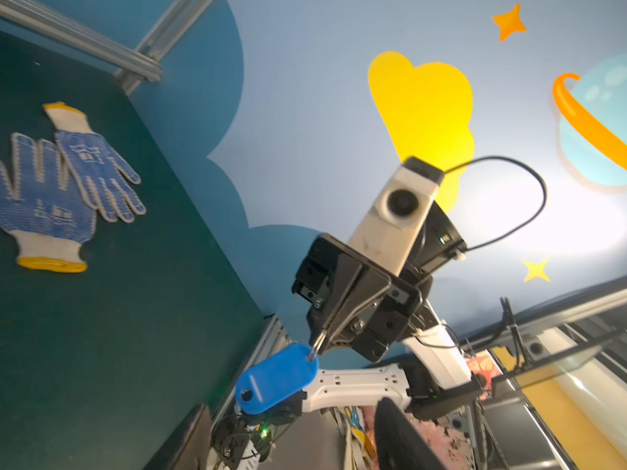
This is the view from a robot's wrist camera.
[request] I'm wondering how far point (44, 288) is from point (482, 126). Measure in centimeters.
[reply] 82.7 cm
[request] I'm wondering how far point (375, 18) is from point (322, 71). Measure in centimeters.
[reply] 13.5 cm
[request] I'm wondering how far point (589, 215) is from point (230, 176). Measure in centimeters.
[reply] 83.5 cm
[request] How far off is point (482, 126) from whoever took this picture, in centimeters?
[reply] 64.1 cm
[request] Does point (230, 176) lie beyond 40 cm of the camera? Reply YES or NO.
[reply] YES
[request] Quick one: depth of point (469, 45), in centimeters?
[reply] 61.2 cm
